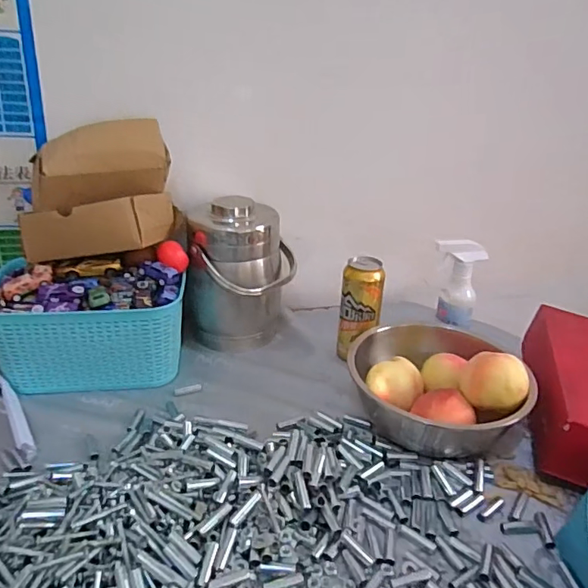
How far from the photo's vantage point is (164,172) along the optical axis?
0.75 metres

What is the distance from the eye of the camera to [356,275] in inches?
30.53

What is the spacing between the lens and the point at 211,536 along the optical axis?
522 mm

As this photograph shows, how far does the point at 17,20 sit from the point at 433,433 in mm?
795

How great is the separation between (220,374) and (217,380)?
14 millimetres

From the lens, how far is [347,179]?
1009 millimetres

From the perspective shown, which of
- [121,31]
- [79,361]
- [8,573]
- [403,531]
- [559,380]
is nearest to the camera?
[8,573]

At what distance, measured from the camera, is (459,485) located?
0.60 meters

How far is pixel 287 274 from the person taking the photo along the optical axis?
871 mm

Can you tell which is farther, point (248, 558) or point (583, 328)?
point (583, 328)

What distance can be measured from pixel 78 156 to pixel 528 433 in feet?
2.34

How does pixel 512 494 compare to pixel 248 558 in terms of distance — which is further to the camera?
pixel 512 494

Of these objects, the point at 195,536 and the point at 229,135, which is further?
the point at 229,135

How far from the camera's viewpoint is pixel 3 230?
848 mm

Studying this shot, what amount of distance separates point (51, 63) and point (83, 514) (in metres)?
0.64

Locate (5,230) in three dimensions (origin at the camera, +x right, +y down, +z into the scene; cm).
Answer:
(-48.0, -10.6, 85.0)

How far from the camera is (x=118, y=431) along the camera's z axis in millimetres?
669

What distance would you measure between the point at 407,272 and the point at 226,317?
411mm

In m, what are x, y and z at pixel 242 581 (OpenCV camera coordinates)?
(-0.049, 0.271, 0.486)

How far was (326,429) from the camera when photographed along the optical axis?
670mm

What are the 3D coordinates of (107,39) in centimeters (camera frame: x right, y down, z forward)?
(-29.3, -39.9, 79.7)

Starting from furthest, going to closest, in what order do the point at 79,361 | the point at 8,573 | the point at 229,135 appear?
1. the point at 229,135
2. the point at 79,361
3. the point at 8,573

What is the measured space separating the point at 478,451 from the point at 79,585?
0.46 metres
